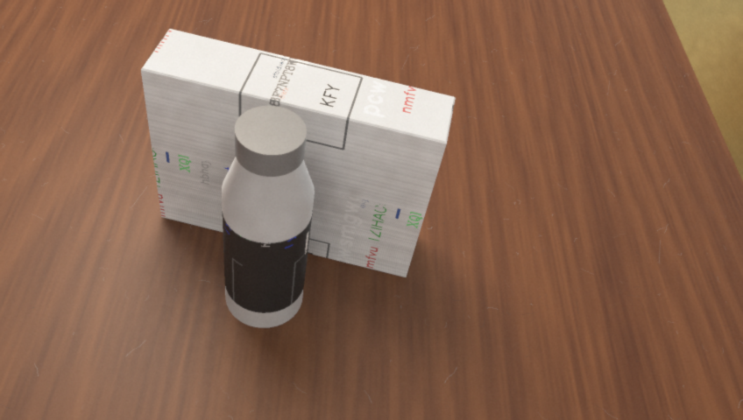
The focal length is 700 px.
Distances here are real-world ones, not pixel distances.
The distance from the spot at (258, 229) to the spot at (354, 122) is 2.6 inches.
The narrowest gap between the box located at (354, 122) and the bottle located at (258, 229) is 0.5 inches.
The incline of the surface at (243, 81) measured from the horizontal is 0 deg.
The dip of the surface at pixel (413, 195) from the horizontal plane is 90 deg.
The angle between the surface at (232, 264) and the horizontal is 90 deg.
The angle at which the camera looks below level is 49 deg.
